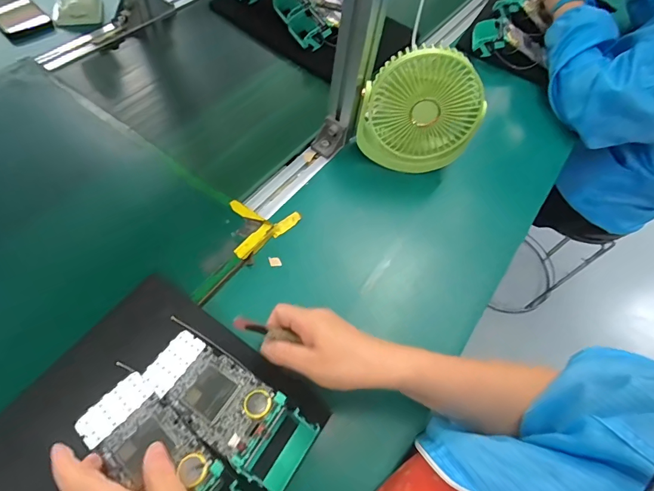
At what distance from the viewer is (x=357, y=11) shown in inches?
17.61

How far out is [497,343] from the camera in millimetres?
1538

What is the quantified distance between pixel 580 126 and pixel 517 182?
0.522 ft

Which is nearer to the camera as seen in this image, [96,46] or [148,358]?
[148,358]

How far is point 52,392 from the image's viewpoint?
363 mm

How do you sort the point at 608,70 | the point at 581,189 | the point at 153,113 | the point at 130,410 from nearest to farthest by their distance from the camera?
1. the point at 130,410
2. the point at 608,70
3. the point at 153,113
4. the point at 581,189

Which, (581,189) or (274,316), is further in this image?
(581,189)

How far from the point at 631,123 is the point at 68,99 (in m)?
0.901

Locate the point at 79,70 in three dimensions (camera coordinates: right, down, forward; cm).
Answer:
(-39.3, -27.9, 61.9)

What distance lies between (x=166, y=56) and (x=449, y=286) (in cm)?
66.7

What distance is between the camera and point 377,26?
473 mm

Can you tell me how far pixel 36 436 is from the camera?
1.133 ft

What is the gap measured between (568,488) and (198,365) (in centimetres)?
31.4

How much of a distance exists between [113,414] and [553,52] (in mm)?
869

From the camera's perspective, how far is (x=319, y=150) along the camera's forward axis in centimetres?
60.3

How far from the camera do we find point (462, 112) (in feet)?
1.787

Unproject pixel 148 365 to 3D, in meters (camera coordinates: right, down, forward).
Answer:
(-0.179, 0.120, 0.389)

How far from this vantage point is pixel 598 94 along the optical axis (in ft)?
2.062

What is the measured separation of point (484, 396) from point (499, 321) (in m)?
1.251

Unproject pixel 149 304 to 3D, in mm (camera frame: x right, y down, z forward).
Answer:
(-188, 63, 412)

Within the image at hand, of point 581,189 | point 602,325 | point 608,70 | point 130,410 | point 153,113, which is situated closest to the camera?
point 130,410

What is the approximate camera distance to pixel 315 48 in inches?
28.10

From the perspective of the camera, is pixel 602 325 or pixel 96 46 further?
pixel 602 325
